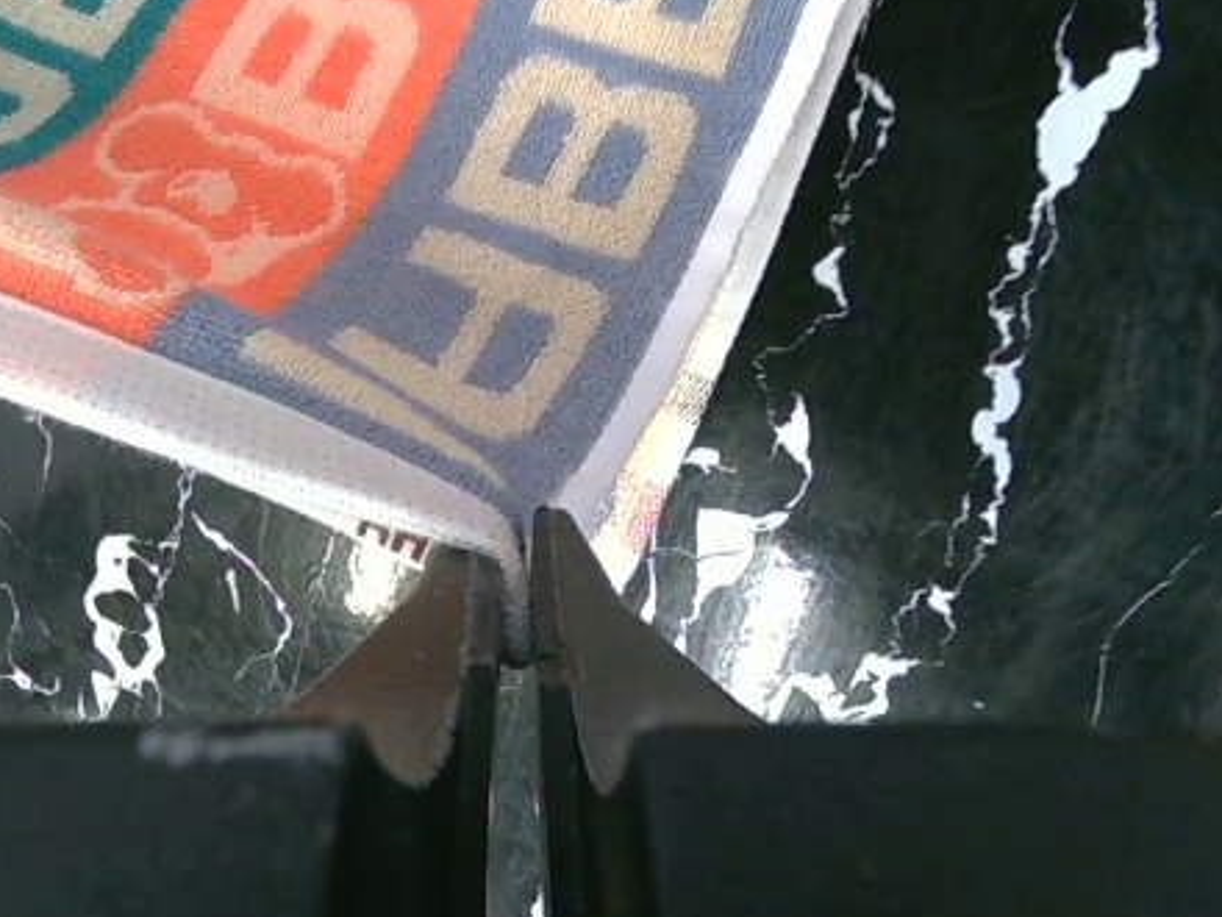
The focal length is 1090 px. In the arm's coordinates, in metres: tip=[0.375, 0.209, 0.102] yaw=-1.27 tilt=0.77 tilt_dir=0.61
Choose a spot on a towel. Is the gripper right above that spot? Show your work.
Towel: pixel (304, 101)
Going straight down, the gripper lands at: (646, 422)
Gap right in the image ≈ -0.065 m
Gap up in the image ≈ 0.067 m
Image right, in the arm's axes = (cos(yaw), sin(yaw)) = (cos(-1.27), sin(-1.27)) = (0.296, -0.955)
Image up, in the arm's axes = (-sin(yaw), cos(yaw)) = (0.955, 0.296)
Move = gap right × image right + gap up × image up = -0.065 × (0.296, -0.955) + 0.067 × (0.955, 0.296) = (0.045, 0.082) m
Target = tip + move = (0.375, 0.209) + (0.045, 0.082) = (0.420, 0.291) m
Length of the move = √(0.045² + 0.082²) = 0.094 m
Lined up (within 0.02 m)? 0.094 ≥ 0.02, so no
